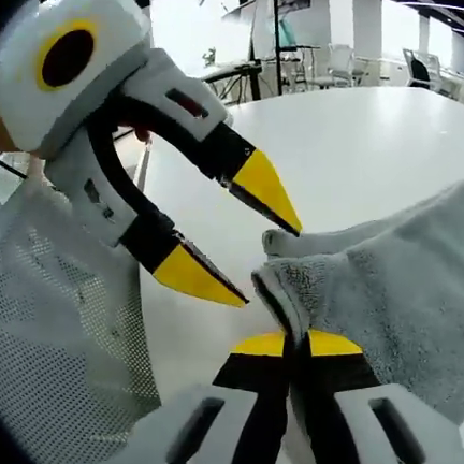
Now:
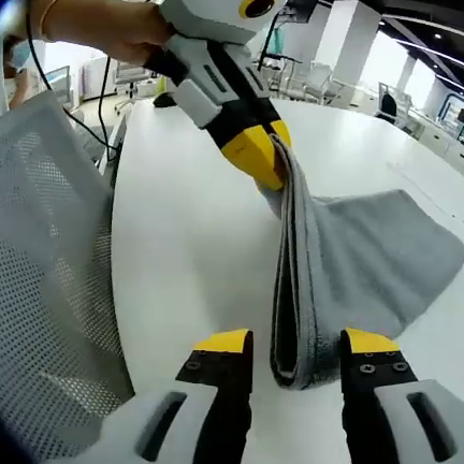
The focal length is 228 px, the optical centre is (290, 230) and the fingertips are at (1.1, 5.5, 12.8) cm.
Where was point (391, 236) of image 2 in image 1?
out of view
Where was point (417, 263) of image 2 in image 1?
out of view
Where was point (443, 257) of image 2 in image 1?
out of view
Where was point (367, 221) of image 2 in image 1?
[448, 238]
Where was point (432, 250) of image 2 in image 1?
out of view
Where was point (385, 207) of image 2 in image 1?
[460, 209]
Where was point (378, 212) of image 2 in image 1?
[452, 216]
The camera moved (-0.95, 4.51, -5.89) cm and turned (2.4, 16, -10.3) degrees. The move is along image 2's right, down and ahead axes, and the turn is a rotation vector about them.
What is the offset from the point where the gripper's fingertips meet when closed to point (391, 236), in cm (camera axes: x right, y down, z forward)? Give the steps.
Same point in image 1: out of view, so can't triangulate
Depth by eye ≈ 25.5 cm
Right of the camera ≈ 12.2 cm
Down from the camera ≈ 0.7 cm
Offset = (right, down, depth) − fingertips = (12.2, 0.7, 25.5) − (1.1, 5.5, 12.8) = (11.1, -4.8, 12.7) cm
Is that point where the fingertips would close? no
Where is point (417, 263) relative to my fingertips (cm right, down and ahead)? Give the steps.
Same point in image 1: out of view, so can't triangulate
Depth by eye ≈ 23.1 cm
Right of the camera ≈ 14.6 cm
Down from the camera ≈ 3.8 cm
Offset = (right, down, depth) − fingertips = (14.6, 3.8, 23.1) − (1.1, 5.5, 12.8) = (13.5, -1.7, 10.3) cm
Is that point where the fingertips would close? no
